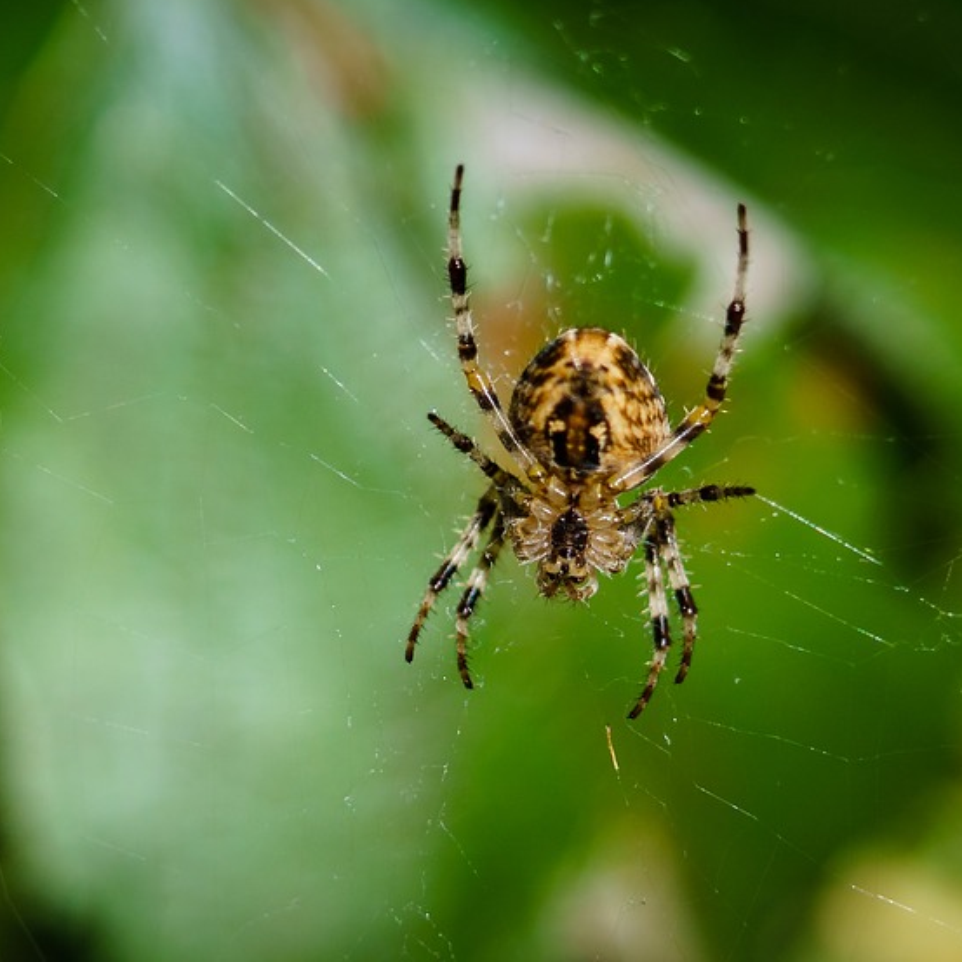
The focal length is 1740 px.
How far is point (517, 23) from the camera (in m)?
0.07
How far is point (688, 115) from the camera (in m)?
0.07
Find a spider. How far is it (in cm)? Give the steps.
Location: (580, 465)
Opposite edges: (460, 167), (628, 715)
Size in the image = √((628 − 460)² + (715 − 167)²) = 573 px
Real size ≈ 2.5 cm
Depth = focal length × real size ÷ size in the image = 1740 × 2.5 ÷ 573 = 7.6 cm
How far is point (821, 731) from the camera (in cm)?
6.5
